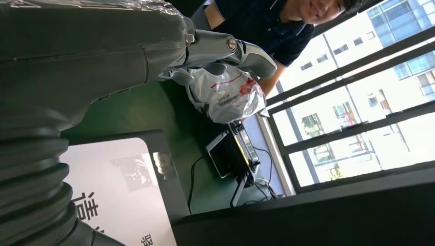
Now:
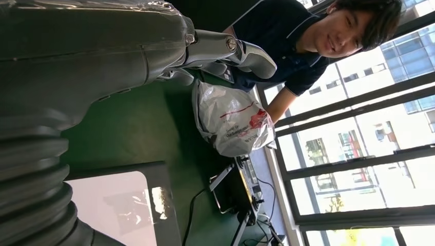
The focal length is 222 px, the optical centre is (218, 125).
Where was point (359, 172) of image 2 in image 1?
[355, 142]
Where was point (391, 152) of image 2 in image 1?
[384, 117]
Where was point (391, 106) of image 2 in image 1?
[381, 71]
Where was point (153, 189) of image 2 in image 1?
[154, 154]
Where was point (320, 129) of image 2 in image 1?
[314, 102]
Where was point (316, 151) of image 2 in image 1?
[312, 127]
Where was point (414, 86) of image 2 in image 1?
[402, 48]
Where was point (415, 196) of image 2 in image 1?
[409, 157]
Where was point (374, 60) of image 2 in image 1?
[363, 29]
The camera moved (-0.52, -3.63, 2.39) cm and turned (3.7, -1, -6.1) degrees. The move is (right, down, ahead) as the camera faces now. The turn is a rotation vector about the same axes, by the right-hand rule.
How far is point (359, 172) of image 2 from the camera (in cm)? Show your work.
Same point in image 1: (355, 142)
Lens distortion: small
Without the rotation = (355, 142) rotated by (-3.7, 1, 6.1) degrees = (358, 172)
Parallax in x = 358 - 359 = -1 px, too small to triangulate
Depth ≈ 254.2 cm
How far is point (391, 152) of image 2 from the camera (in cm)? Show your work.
Same point in image 1: (384, 117)
Lens distortion: small
Without the rotation = (384, 117) rotated by (-3.7, 1, 6.1) degrees = (390, 149)
Parallax in y = 149 - 152 = -3 px, too small to triangulate
Depth ≈ 237.5 cm
